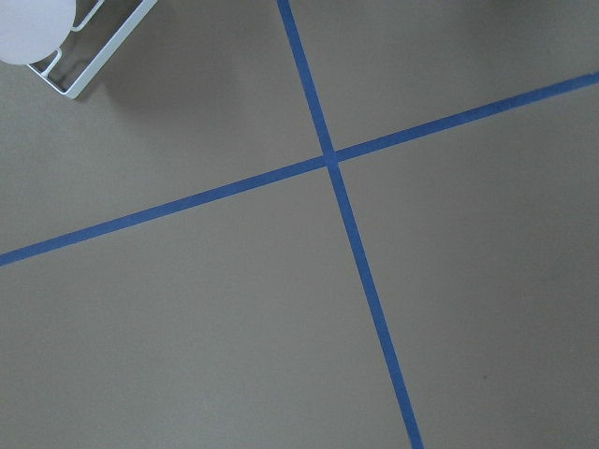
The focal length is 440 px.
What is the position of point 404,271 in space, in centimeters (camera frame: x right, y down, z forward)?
(9.0, 3.9, 37.6)

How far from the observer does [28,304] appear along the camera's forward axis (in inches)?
15.39

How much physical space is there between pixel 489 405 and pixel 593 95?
0.279m

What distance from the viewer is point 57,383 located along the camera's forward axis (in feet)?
1.281

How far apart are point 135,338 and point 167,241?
0.297 ft

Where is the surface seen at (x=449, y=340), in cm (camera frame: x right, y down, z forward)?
(12.9, 9.8, 37.5)

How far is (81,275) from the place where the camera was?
1.275ft

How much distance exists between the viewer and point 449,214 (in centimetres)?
37.4

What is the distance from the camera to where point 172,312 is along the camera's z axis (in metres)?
0.385

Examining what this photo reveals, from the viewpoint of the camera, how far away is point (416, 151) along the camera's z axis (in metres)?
0.375

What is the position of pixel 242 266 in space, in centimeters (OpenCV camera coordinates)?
(-5.0, 3.4, 38.2)

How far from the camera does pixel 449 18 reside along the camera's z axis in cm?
37.2

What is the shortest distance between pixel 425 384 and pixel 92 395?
295 mm

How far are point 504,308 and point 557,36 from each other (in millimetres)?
236

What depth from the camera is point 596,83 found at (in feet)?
1.205

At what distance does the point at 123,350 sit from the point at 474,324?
309 millimetres

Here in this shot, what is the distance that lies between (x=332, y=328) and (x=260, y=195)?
5.19 inches

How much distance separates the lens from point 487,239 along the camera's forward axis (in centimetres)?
37.3
